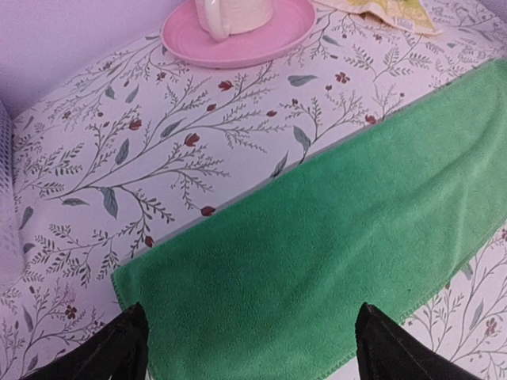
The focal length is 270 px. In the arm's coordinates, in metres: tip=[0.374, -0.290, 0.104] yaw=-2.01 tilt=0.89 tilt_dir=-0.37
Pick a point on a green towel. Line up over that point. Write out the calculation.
Green towel: at (254, 294)
Going straight down, the gripper lands at: (263, 315)
Gap right in the picture ≈ -0.006 m
Gap up in the picture ≈ 0.015 m
Picture right, in the arm's axes = (cos(yaw), sin(yaw)) = (cos(-2.01), sin(-2.01)) = (-0.425, -0.905)
Picture up, in the arm's axes = (-sin(yaw), cos(yaw)) = (0.905, -0.425)
Move = gap right × picture right + gap up × picture up = -0.006 × (-0.425, -0.905) + 0.015 × (0.905, -0.425) = (0.016, -0.001) m
Goal = tip + move = (0.374, -0.290) + (0.016, -0.001) = (0.390, -0.291) m
Distance to move = √(0.016² + (-0.001)²) = 0.016 m
Lined up before moving (within 0.02 m)? 0.016 < 0.02, so yes
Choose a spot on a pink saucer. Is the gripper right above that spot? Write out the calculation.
Pink saucer: at (257, 47)
Going straight down, the gripper lands at: (263, 315)
Gap right in the picture ≈ 0.001 m
Gap up in the picture ≈ 0.280 m
Picture right, in the arm's axes = (cos(yaw), sin(yaw)) = (cos(-2.01), sin(-2.01)) = (-0.425, -0.905)
Picture up, in the arm's axes = (-sin(yaw), cos(yaw)) = (0.905, -0.425)
Move = gap right × picture right + gap up × picture up = 0.001 × (-0.425, -0.905) + 0.280 × (0.905, -0.425) = (0.253, -0.120) m
Goal = tip + move = (0.374, -0.290) + (0.253, -0.120) = (0.627, -0.410) m
Distance to move = √(0.253² + (-0.120)²) = 0.280 m
Lined up (within 0.02 m)? 0.280 ≥ 0.02, so no
